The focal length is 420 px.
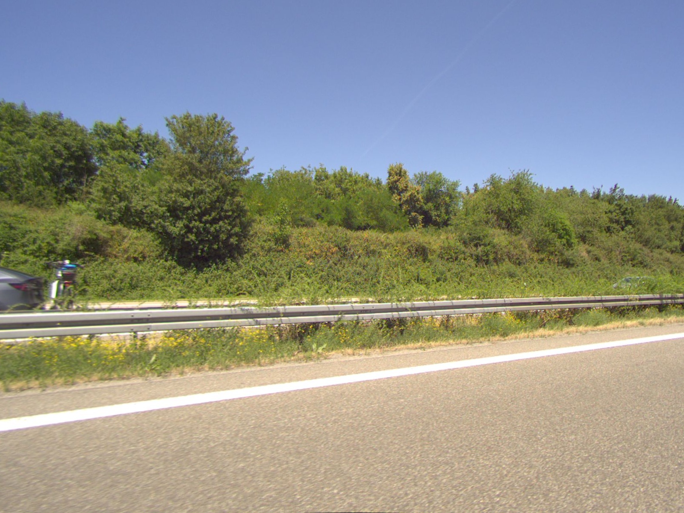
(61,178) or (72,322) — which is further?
(61,178)

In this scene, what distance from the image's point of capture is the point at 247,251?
31641mm

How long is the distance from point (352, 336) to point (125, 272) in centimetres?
566

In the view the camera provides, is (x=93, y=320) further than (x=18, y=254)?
No

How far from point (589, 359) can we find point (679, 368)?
1184 mm

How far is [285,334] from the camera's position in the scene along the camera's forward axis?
7813 millimetres

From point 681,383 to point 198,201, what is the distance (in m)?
27.2

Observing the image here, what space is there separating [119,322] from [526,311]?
926 cm

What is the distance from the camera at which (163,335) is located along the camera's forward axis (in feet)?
22.7

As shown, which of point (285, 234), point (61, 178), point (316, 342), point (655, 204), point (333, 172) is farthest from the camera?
point (655, 204)

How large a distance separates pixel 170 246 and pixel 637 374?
28281 millimetres

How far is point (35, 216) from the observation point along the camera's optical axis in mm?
26477

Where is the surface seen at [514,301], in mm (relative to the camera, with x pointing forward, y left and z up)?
(10462, -4356, -1085)

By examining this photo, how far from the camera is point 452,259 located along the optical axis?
40053 millimetres

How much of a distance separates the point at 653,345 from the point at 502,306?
10.3ft

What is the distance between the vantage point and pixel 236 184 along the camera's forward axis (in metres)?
37.6

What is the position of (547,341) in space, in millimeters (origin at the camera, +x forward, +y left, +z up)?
(7951, -3967, -1580)

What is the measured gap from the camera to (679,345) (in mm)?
7719

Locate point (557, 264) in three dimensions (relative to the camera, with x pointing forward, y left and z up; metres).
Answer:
(46.54, -24.29, -0.92)

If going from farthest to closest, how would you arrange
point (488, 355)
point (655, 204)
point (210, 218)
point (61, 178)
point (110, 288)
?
1. point (655, 204)
2. point (61, 178)
3. point (210, 218)
4. point (110, 288)
5. point (488, 355)

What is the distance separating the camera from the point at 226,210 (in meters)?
29.5

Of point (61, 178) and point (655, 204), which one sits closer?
point (61, 178)

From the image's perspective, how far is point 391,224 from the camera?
1762 inches
